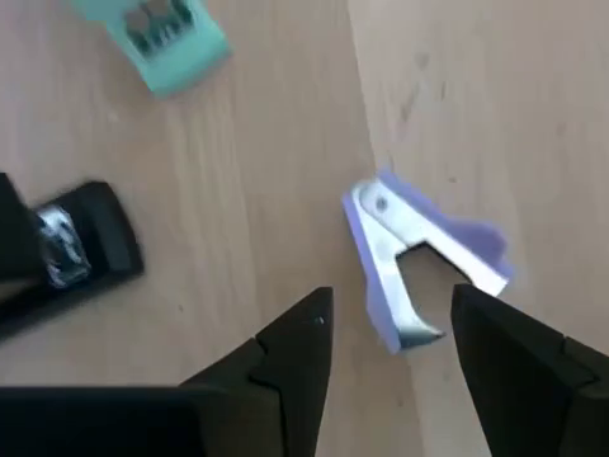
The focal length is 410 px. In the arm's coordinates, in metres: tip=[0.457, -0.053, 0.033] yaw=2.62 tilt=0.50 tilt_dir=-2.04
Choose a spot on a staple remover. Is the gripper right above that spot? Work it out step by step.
Staple remover: pixel (385, 253)
Going straight down, the gripper lands at: (388, 299)
Offset right in the picture ≈ -0.001 m
Offset up in the picture ≈ 0.013 m
Picture right, in the arm's axes = (cos(yaw), sin(yaw)) = (cos(2.62), sin(2.62)) = (-0.867, 0.498)
Picture up, in the arm's axes = (-sin(yaw), cos(yaw)) = (-0.498, -0.867)
Move = offset right * picture right + offset up * picture up = -0.001 * (-0.867, 0.498) + 0.013 * (-0.498, -0.867) = (-0.006, -0.012) m
Goal = tip + move = (0.457, -0.053) + (-0.006, -0.012) = (0.451, -0.065) m
Distance to move = sqrt((-0.006)^2 + (-0.012)^2) = 0.013 m
Lined up (within 0.02 m)? 0.013 < 0.02, so yes
